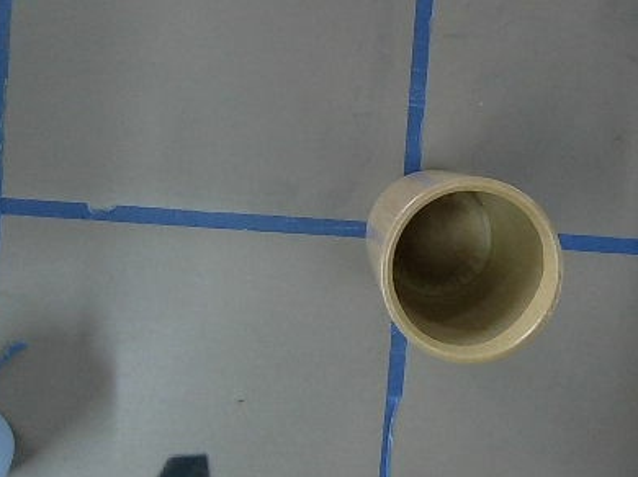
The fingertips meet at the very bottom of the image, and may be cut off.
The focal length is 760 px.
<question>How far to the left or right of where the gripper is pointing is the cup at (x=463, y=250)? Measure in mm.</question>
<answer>From here, 36 millimetres to the right.</answer>
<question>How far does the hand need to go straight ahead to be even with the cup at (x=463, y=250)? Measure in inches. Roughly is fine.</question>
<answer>Roughly 11 inches.</answer>
